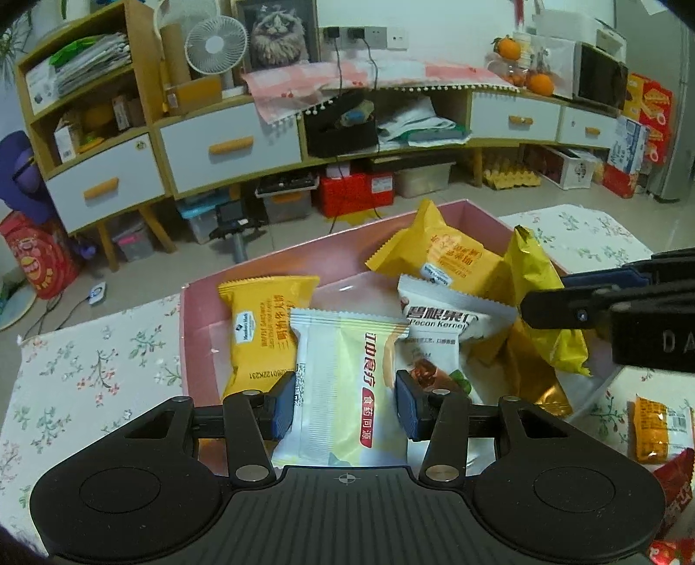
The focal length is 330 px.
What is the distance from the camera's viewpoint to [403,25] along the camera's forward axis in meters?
0.840

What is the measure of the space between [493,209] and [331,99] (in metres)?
0.634

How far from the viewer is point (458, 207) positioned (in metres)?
0.272

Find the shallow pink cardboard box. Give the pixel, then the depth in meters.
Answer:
[196, 313], 0.217 meters

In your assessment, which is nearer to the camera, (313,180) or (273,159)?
(273,159)

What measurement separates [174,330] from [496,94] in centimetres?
111.6

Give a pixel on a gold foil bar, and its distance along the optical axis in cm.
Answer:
(539, 387), 16.0 cm

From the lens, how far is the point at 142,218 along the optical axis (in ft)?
2.702

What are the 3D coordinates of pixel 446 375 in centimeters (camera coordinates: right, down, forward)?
(4.7, 3.7, 14.9)

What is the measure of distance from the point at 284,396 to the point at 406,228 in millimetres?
186

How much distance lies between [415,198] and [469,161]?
280 millimetres

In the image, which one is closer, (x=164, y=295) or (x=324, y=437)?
(x=324, y=437)

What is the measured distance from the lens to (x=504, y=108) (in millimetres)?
875

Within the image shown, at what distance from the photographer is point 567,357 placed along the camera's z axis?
132 millimetres

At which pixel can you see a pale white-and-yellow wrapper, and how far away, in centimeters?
[343, 383], 14.6 centimeters

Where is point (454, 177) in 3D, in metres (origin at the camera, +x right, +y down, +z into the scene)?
(0.407, -0.473, 1.146)

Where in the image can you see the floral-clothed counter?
[87,365]

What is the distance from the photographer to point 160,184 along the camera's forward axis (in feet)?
2.424

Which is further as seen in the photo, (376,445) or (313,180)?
(313,180)

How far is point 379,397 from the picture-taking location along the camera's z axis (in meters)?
0.145

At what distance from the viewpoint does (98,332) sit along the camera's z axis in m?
0.243

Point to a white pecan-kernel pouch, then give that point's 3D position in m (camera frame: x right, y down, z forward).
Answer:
(439, 322), at (0.047, 0.012, 0.166)
